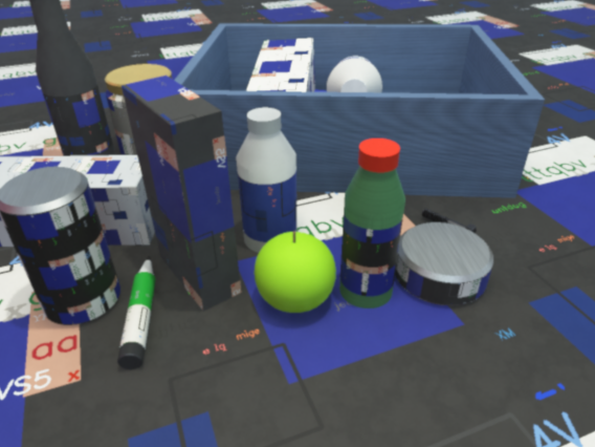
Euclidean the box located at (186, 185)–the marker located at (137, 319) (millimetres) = 124
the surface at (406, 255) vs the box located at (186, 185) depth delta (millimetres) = 78
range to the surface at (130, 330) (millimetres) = 385
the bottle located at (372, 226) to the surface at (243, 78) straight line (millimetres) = 513
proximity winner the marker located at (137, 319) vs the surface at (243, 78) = marker located at (137, 319)
